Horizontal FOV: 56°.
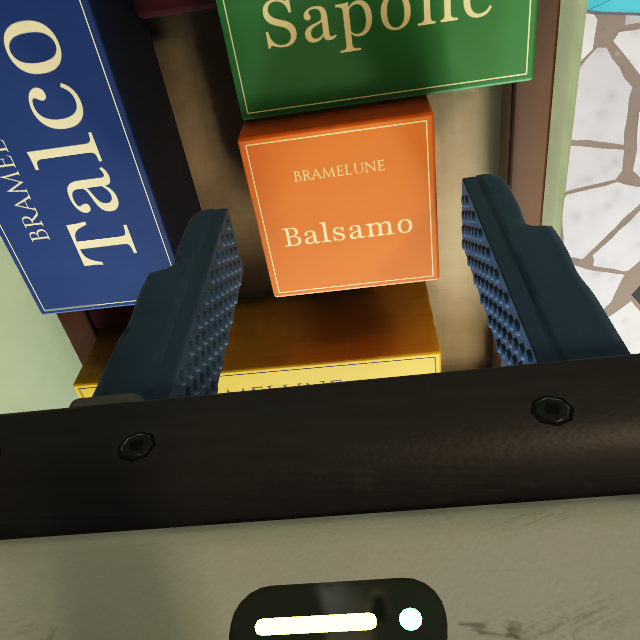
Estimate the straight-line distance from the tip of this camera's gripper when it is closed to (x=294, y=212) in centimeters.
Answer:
1.6

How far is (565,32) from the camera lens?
0.192 metres

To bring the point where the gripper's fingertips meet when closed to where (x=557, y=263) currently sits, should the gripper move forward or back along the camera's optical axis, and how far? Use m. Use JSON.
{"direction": "back", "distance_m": 0.046}

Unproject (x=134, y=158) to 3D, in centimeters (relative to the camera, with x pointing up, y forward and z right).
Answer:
(4.4, 16.4, -5.1)

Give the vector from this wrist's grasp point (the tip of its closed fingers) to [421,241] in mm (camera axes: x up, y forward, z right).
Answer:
(-3, 9, 22)

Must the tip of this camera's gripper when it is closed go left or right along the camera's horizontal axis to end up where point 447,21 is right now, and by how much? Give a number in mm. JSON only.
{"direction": "right", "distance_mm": 24}

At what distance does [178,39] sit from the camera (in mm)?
183

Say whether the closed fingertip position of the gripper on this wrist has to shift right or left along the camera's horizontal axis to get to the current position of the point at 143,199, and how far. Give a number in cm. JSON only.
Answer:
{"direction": "left", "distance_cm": 5.8}

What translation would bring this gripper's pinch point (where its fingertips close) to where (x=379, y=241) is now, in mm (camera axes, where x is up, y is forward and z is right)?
(-3, 10, 10)

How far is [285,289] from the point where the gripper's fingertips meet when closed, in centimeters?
3.1

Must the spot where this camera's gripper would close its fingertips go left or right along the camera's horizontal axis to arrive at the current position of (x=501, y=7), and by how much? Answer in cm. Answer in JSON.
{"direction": "right", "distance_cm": 3.6}

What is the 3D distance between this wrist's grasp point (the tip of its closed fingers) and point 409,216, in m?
0.018

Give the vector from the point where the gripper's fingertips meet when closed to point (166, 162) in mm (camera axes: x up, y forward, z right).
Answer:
(23, 23, -54)

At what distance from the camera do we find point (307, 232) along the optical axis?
0.558 feet

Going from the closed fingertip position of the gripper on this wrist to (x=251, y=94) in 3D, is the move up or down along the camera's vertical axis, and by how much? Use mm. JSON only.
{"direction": "up", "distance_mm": 34}

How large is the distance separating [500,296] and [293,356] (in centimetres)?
10.2

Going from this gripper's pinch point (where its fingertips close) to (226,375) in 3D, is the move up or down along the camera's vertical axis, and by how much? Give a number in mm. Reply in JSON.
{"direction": "down", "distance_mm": 44}

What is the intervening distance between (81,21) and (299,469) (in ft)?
0.422

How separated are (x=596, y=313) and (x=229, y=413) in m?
0.065

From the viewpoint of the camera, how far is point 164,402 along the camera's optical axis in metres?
0.081
